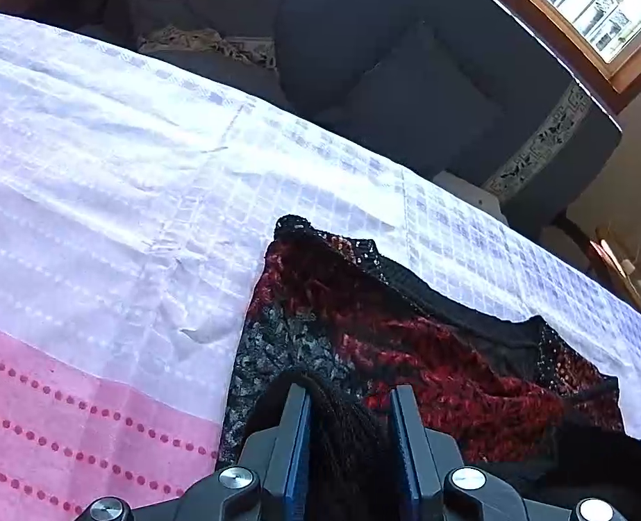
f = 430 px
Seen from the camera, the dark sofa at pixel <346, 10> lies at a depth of 94 centimeters.
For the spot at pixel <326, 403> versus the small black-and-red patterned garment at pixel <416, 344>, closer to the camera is the spot at pixel <326, 403>.
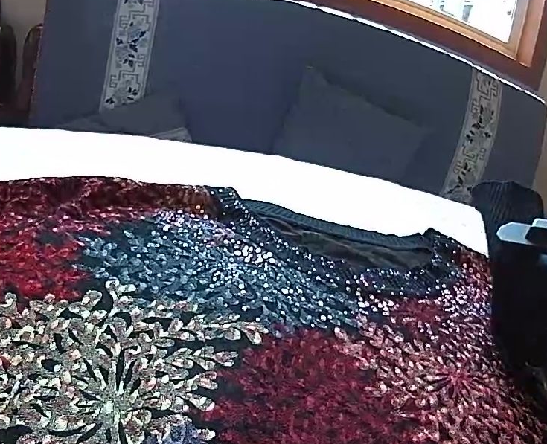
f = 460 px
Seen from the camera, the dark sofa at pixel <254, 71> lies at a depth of 120 centimeters.
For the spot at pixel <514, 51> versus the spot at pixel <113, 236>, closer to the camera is the spot at pixel <113, 236>.
